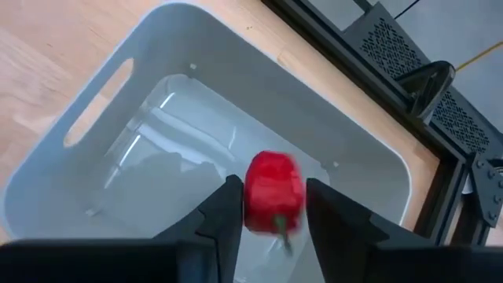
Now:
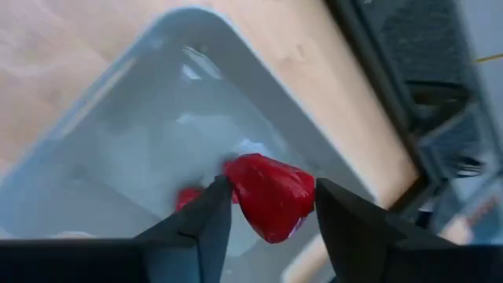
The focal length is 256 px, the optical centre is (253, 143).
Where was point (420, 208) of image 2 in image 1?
[461, 191]
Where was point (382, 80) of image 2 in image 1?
[361, 71]
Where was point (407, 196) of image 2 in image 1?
[439, 182]
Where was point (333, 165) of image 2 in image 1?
[344, 140]
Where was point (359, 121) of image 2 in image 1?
[356, 115]
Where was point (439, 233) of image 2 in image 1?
[497, 218]
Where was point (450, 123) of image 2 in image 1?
[442, 92]
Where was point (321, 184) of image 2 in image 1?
on the gripper
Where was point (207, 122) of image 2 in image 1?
[211, 140]
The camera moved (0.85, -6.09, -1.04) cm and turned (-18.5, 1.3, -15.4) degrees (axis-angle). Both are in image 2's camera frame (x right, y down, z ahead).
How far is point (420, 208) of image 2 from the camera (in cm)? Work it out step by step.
Match in image 1: (461, 191)
Lens distortion: small
Without the rotation = (461, 191) rotated by (18.5, -1.3, 15.4) degrees = (435, 158)
Shift in y = 158 - 208 = -50 px
Pixels from centre = 158 - 143 = 15 px
Depth = (focal length * move down - pixels from centre * move ahead) / shift = (256 * (-6.09) - 15 * (-1.04)) / (-50) = (-1559.04 - (-15.6)) / (-50) = -1543.44 / (-50) = 30.9 cm
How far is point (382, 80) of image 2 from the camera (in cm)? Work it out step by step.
Match in image 1: (361, 71)
Lens distortion: small
Without the rotation = (361, 71) rotated by (18.5, -1.3, 15.4) degrees = (398, 9)
Shift in y = 9 - 80 = -71 px
Pixels from centre = 9 - 143 = -134 px
Depth = (focal length * move down - pixels from centre * move ahead) / shift = (256 * (-6.09) - (-134) * (-1.04)) / (-71) = (-1559.04 - 139.36) / (-71) = -1698.4 / (-71) = 23.9 cm
